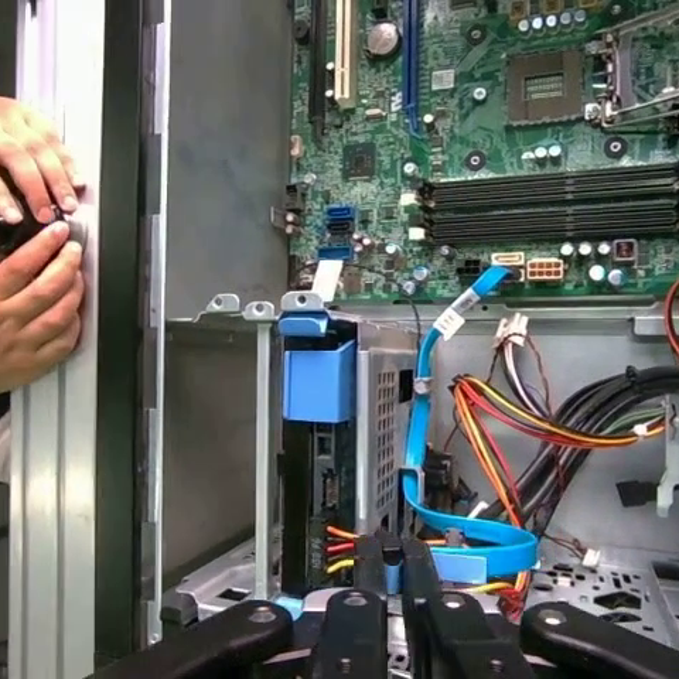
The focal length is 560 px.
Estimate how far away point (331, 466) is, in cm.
20.7
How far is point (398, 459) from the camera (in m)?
0.257
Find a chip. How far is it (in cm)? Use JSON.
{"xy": [358, 161], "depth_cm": 34.8}
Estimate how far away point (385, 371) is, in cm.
23.6
